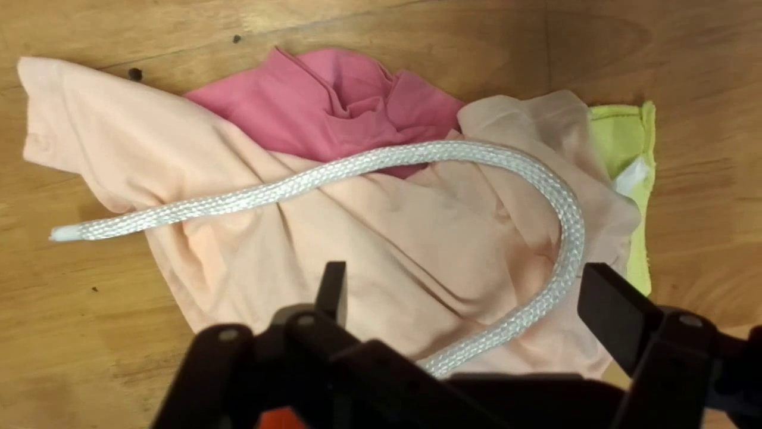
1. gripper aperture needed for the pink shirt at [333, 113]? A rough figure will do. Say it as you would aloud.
eight centimetres
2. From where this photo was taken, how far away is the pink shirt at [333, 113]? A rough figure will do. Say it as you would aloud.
twenty-eight centimetres
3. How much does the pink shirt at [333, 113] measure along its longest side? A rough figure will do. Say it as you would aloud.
seventeen centimetres
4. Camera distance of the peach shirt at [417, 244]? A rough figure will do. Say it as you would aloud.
twenty-eight centimetres
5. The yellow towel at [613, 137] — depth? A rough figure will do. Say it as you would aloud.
thirty-two centimetres
